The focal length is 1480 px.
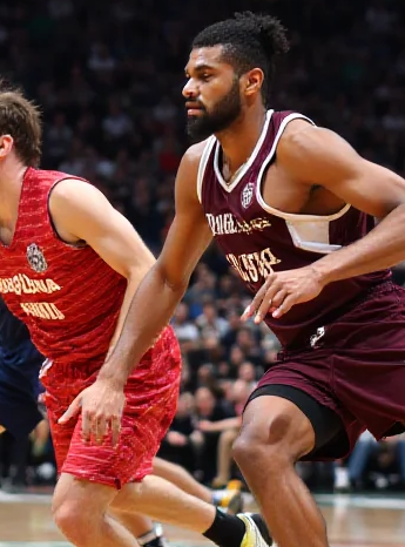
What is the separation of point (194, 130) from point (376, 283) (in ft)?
2.45

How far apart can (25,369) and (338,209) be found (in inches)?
103

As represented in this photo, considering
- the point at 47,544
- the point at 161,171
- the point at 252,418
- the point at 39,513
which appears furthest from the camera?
the point at 161,171

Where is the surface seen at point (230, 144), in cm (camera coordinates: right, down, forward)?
(9, -41, 471)

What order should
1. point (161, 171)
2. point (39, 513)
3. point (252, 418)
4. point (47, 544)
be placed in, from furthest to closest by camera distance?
point (161, 171) > point (39, 513) > point (47, 544) > point (252, 418)

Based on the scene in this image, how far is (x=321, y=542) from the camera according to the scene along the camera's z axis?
4444mm

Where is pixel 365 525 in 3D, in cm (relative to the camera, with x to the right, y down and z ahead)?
(122, 189, 1115)

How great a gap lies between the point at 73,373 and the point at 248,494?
8.78 meters

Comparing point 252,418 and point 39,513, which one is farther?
point 39,513

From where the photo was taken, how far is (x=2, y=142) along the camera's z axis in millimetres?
5371

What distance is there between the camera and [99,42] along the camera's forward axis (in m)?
22.6

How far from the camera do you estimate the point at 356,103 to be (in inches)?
892

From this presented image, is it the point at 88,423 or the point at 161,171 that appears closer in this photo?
the point at 88,423

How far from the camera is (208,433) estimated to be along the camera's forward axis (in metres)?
14.7

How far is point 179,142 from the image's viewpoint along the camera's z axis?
21.1 m

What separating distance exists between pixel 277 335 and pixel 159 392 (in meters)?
0.62

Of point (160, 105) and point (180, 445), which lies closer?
point (180, 445)

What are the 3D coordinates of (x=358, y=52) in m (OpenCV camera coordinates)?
(2.48, -3.52, 23.63)

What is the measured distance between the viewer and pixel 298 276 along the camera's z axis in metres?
4.07

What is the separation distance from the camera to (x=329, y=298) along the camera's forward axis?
15.1 feet

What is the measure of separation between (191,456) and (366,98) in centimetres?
954

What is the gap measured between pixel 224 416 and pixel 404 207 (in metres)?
10.7

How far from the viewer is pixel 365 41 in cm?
2395
